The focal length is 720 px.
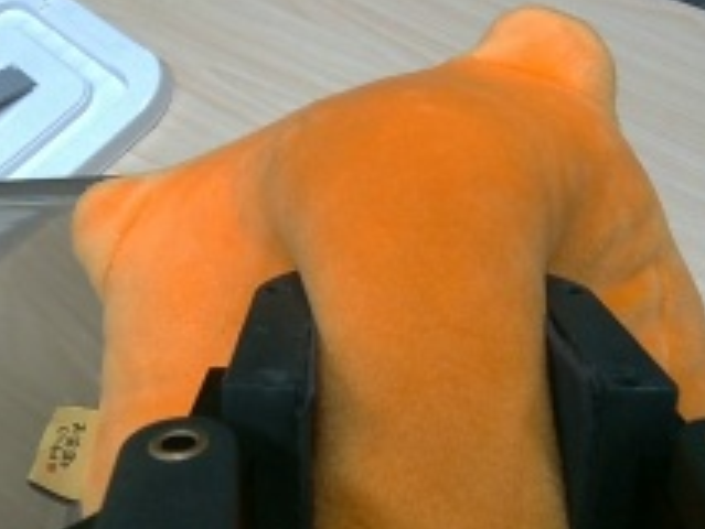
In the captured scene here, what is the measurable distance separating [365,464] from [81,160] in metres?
0.351

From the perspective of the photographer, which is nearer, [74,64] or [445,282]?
[445,282]

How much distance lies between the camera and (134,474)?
6.5 centimetres

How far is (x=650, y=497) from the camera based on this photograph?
0.074 m

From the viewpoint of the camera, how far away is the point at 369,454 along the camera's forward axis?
7.9 centimetres

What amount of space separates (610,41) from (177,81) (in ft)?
0.802

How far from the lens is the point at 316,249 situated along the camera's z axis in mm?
93

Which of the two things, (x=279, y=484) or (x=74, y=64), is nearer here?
(x=279, y=484)

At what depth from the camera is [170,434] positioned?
0.233ft

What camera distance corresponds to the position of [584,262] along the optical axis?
13.2 centimetres

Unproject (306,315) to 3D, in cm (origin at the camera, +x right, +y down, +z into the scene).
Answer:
(-0.6, 0.6, 9.0)

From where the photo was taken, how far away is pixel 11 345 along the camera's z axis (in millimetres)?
339

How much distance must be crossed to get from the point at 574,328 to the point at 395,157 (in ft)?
0.104

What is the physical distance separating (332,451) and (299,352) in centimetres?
1.2

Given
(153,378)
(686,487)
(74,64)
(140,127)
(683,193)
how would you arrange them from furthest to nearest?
(74,64)
(140,127)
(683,193)
(153,378)
(686,487)

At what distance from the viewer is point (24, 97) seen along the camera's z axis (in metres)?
0.419

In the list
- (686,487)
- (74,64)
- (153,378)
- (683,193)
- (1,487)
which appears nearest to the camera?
(686,487)

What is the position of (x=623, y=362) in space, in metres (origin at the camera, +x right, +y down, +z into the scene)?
(0.029, 0.011, 0.077)

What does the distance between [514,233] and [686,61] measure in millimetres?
346

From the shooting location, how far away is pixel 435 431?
0.260 feet

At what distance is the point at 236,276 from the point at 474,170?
48 millimetres

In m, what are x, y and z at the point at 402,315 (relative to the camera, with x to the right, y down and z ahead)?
(0.006, 0.006, 0.084)

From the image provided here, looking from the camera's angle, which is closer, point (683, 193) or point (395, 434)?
point (395, 434)
